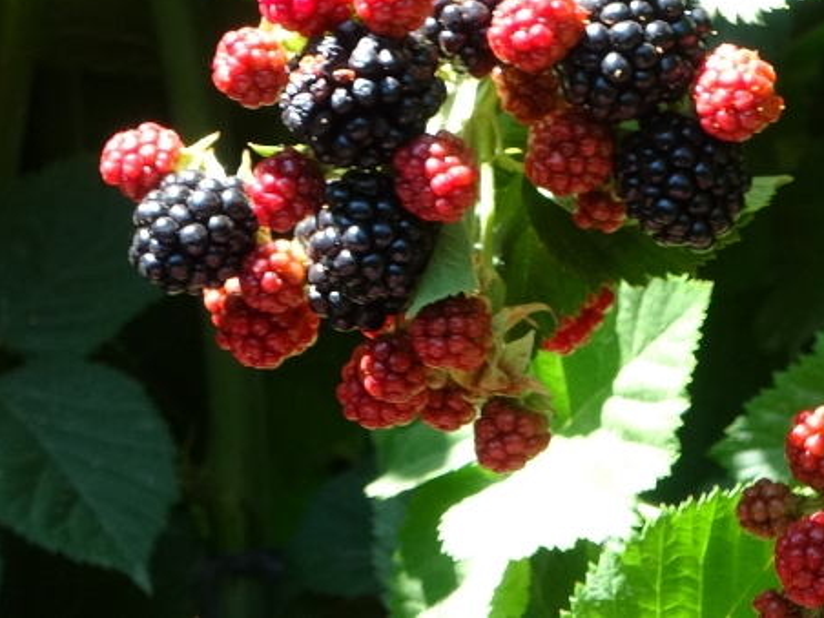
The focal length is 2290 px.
1. what's the real distance the ripe black blackberry at [360, 95] to the unripe red blackberry at [257, 329]
Give it in centimeters. A rough figure will do.
4 cm
2. I'm curious how wide the ripe black blackberry at [360, 95] is. Give it in centimeters. A rough figure will do.
2 cm
